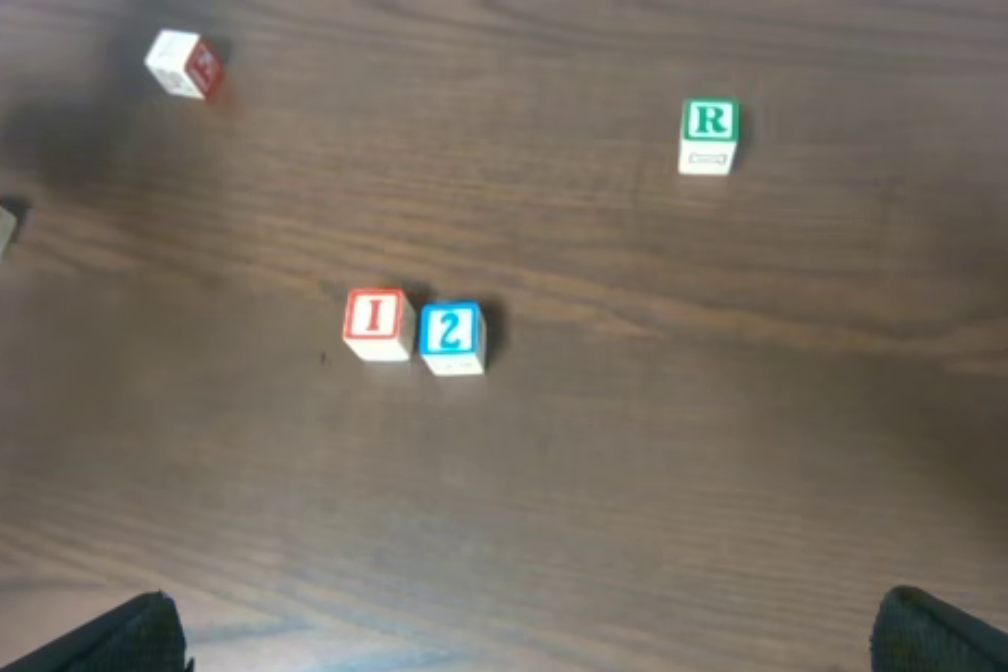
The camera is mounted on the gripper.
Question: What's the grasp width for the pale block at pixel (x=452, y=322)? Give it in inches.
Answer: About 1.3 in, judging by the image.

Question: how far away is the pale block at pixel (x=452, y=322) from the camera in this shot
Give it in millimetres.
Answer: Estimated at 371 mm.

